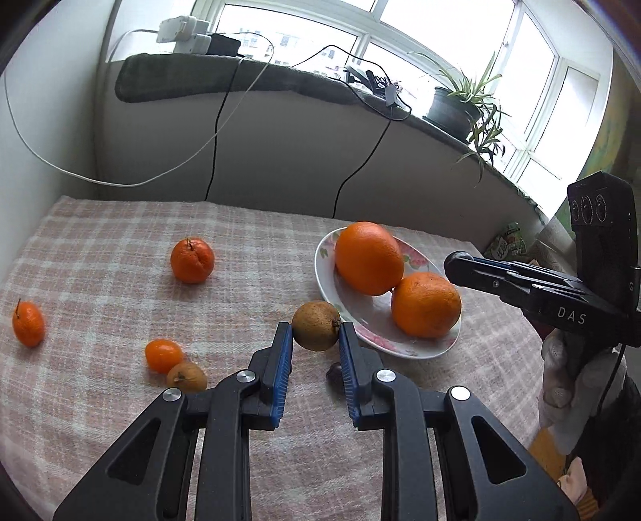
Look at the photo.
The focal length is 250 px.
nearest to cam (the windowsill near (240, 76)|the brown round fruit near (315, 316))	The brown round fruit
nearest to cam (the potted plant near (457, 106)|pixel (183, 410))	Pixel (183, 410)
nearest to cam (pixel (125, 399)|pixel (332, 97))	Pixel (125, 399)
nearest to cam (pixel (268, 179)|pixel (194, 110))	Pixel (194, 110)
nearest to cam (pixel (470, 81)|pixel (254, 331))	Pixel (254, 331)
